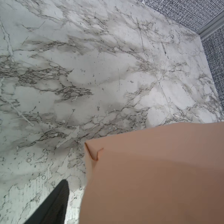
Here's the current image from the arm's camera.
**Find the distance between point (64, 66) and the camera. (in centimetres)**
22.9

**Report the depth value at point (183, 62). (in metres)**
0.458

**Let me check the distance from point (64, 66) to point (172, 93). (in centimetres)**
30.1

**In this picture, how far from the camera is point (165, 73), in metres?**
0.381

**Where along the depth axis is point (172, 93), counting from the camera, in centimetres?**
37.6

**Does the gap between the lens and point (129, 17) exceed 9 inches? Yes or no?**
yes

